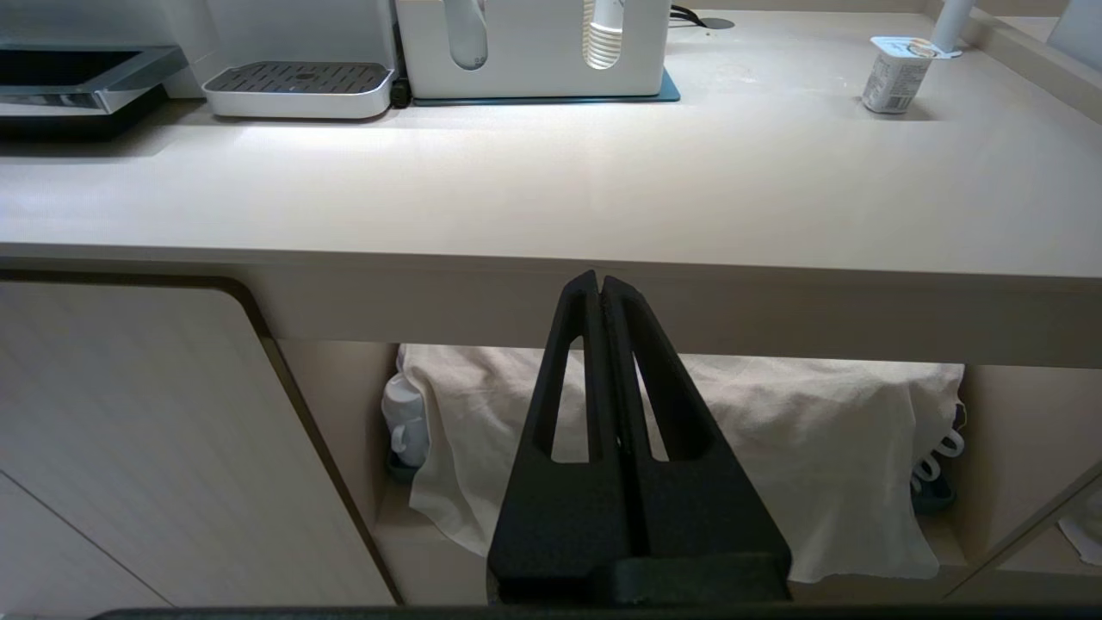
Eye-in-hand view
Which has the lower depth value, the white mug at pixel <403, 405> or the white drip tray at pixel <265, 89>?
The white drip tray.
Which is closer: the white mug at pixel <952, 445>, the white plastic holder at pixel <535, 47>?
The white plastic holder.
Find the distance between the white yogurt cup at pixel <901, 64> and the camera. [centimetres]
55.8 cm.
